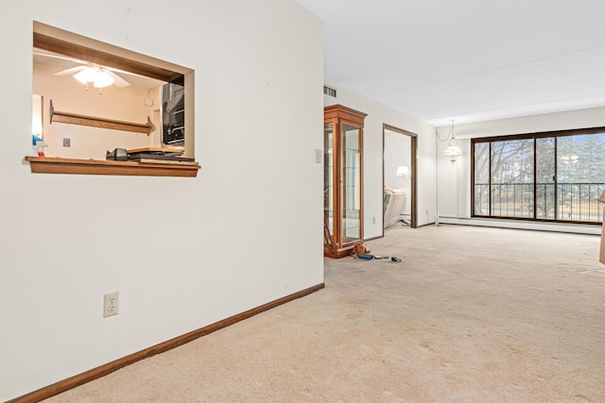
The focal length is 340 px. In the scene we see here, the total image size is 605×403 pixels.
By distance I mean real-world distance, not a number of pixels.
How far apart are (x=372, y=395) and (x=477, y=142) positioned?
26.2 feet

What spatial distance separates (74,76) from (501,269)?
486 cm

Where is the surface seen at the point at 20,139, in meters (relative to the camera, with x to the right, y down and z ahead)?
(-1.17, -0.26, 1.42)

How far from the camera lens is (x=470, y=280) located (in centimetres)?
332

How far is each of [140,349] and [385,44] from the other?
11.8 ft

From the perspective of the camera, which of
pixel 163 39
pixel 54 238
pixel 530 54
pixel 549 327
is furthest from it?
pixel 530 54

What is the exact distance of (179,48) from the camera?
6.43 ft

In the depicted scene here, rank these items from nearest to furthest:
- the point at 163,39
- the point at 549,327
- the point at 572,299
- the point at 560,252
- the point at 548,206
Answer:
the point at 163,39 → the point at 549,327 → the point at 572,299 → the point at 560,252 → the point at 548,206

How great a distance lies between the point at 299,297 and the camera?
9.16 feet

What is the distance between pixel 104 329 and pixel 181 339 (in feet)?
1.43

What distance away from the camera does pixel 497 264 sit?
4.02 metres

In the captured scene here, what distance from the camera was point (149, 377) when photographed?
5.43 feet

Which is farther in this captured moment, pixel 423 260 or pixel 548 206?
pixel 548 206

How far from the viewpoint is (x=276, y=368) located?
5.69ft

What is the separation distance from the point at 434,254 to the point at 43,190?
4.34 meters

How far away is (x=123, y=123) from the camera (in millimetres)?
4031

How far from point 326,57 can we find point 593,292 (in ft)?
11.7

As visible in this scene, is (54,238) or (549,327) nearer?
(54,238)

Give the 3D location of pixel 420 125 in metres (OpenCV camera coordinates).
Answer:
(2.64, -1.72, 7.68)

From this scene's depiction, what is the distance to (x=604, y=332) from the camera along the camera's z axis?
215cm

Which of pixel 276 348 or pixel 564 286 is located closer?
pixel 276 348

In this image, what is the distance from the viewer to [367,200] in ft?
18.8

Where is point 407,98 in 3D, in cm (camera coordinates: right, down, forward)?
(182, -177, 589)
